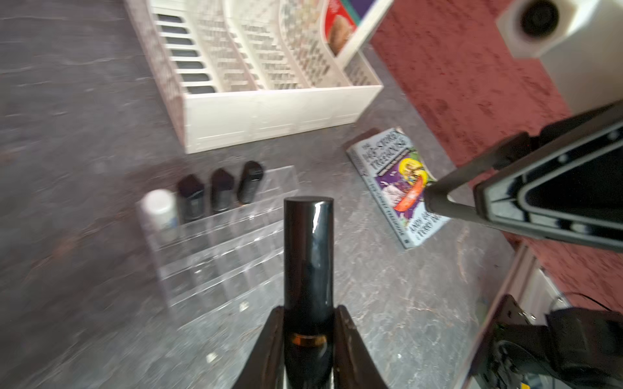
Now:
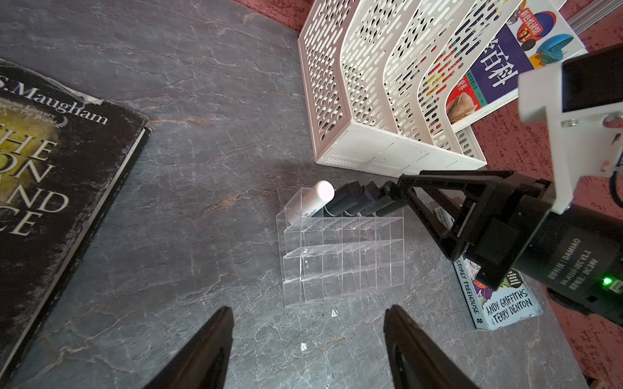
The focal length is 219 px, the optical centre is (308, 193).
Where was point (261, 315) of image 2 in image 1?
[147, 351]
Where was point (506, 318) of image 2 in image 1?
[430, 229]
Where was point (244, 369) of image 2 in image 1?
out of view
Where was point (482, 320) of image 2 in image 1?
[408, 240]
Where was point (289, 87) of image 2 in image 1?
[128, 72]
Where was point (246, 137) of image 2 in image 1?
[73, 157]
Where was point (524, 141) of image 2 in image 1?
[427, 47]
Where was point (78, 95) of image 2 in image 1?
out of view
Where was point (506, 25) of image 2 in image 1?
out of view
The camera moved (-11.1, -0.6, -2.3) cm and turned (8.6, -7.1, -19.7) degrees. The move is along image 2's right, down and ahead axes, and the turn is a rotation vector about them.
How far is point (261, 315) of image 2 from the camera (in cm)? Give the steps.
In image 1: (147, 351)
Lens distortion: small, but non-square pixels can throw off triangulation
Depth by eye ≈ 21.4 cm
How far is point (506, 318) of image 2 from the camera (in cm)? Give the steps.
In image 1: (430, 229)
Lens distortion: small, but non-square pixels can throw off triangulation
Depth by eye ≈ 36.0 cm
